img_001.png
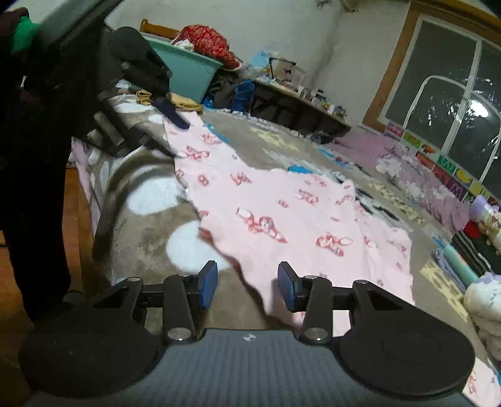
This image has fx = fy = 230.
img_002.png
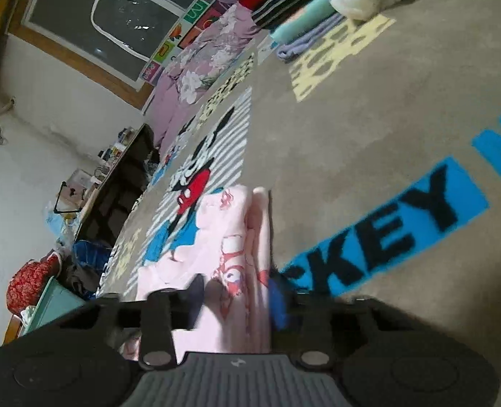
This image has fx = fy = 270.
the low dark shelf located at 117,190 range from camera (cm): 201.0
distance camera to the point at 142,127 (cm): 179.0
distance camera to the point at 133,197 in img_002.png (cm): 212.8
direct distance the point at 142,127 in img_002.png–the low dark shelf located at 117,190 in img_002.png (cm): 58.6
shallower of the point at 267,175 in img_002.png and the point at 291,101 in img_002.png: point at 267,175 in img_002.png
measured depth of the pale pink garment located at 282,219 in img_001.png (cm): 25.2
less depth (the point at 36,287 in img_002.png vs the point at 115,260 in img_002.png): point at 115,260 in img_002.png
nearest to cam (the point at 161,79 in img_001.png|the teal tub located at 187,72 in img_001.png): point at 161,79 in img_001.png
